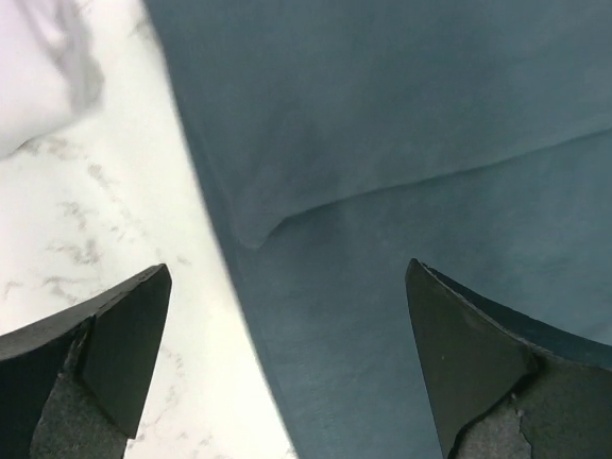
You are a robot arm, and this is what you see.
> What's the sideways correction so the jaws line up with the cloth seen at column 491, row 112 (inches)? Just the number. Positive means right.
3.9
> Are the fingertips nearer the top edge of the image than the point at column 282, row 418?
yes
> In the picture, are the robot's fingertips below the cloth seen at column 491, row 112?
yes
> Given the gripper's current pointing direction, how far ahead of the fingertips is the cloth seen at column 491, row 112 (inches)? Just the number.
3.5
